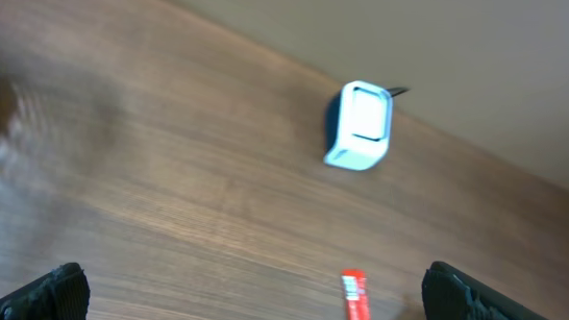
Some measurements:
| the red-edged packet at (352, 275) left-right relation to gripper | Right |
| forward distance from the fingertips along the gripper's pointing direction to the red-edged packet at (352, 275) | 29.9 cm |
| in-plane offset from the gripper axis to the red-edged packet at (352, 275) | Right: 13.9 cm, down: 29.4 cm |
